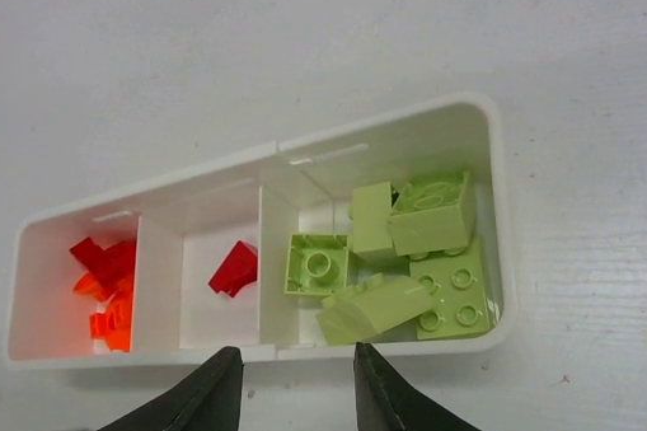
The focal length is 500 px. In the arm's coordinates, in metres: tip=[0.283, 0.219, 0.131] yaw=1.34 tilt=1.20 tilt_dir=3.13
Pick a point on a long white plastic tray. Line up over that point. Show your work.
Long white plastic tray: pixel (259, 195)
Where the gripper would land: (416, 382)
Gap right in the picture ≈ -0.059 m
Gap up in the picture ≈ 0.093 m
Picture right, in the arm's axes = (cos(yaw), sin(yaw)) = (cos(1.34), sin(1.34)) = (0.229, 0.973)
Picture up, in the arm's axes = (-sin(yaw), cos(yaw)) = (-0.973, 0.229)
Move = gap right × picture right + gap up × picture up = -0.059 × (0.229, 0.973) + 0.093 × (-0.973, 0.229) = (-0.104, -0.036) m
Goal = tip + move = (0.283, 0.219) + (-0.104, -0.036) = (0.179, 0.183) m
Distance to move = √((-0.104)² + (-0.036)²) = 0.110 m
Lined up before moving (within 0.02 m)? 0.110 ≥ 0.02, so no
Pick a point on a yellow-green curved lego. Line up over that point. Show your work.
Yellow-green curved lego: pixel (370, 307)
Where the gripper would land: (416, 382)
Gap right in the picture ≈ 0.001 m
Gap up in the picture ≈ 0.026 m
Picture right, in the arm's axes = (cos(yaw), sin(yaw)) = (cos(1.34), sin(1.34)) = (0.229, 0.973)
Picture up, in the arm's axes = (-sin(yaw), cos(yaw)) = (-0.973, 0.229)
Move = gap right × picture right + gap up × picture up = 0.001 × (0.229, 0.973) + 0.026 × (-0.973, 0.229) = (-0.025, 0.007) m
Goal = tip + move = (0.283, 0.219) + (-0.025, 0.007) = (0.258, 0.226) m
Distance to move = √((-0.025)² + 0.007²) = 0.026 m
Lined up before moving (within 0.02 m)? 0.026 ≥ 0.02, so no
